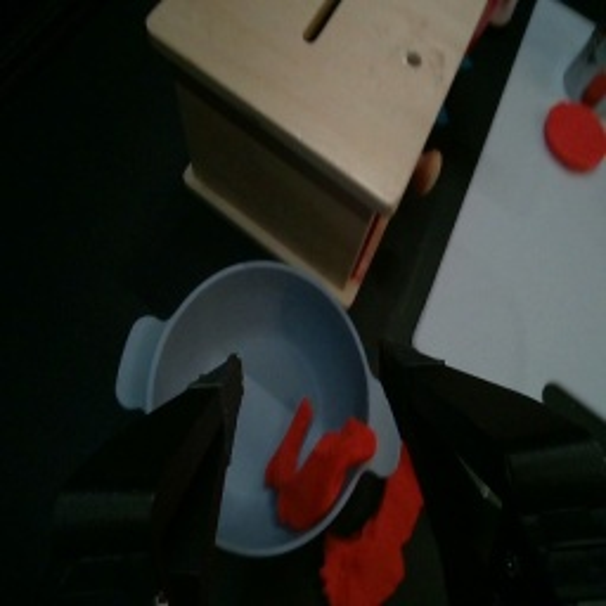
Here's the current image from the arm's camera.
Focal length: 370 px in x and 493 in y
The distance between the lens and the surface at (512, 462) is 2.8 inches.
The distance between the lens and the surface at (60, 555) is 2.7 inches.
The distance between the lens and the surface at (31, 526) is 8.5 inches.
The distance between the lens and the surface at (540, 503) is 2.8 inches.
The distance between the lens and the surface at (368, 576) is 8.5 inches.
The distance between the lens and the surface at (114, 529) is 2.7 inches.
